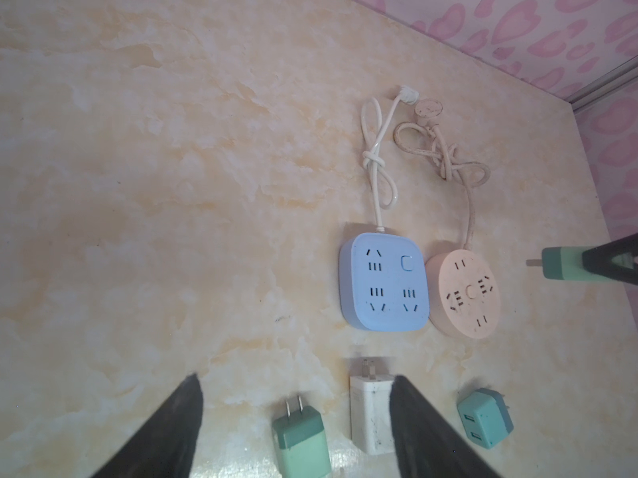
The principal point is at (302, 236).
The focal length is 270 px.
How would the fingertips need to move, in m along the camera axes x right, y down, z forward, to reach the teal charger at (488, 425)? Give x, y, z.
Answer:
(0.215, 0.140, 0.199)
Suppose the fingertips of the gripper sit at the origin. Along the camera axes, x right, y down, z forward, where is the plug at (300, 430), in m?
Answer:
(0.006, 0.101, 0.132)
